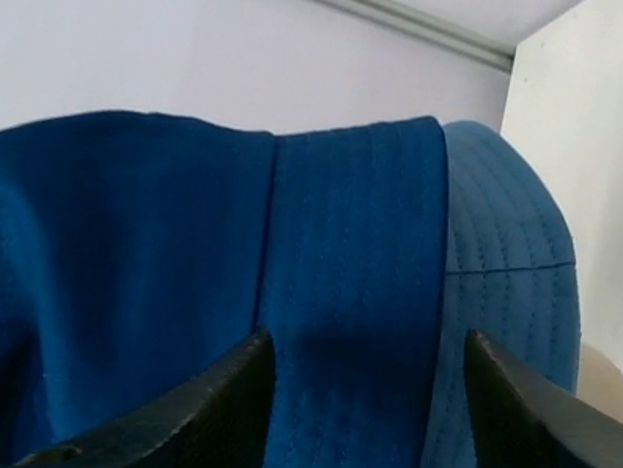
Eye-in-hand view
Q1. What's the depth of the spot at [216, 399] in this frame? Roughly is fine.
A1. approximately 0.10 metres

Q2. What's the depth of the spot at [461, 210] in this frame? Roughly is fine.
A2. approximately 0.17 metres

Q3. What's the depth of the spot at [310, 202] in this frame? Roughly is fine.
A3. approximately 0.17 metres

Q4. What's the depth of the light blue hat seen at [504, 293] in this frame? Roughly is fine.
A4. approximately 0.17 metres

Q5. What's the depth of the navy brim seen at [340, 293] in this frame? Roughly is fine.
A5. approximately 0.16 metres

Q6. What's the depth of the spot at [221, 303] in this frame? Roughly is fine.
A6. approximately 0.17 metres

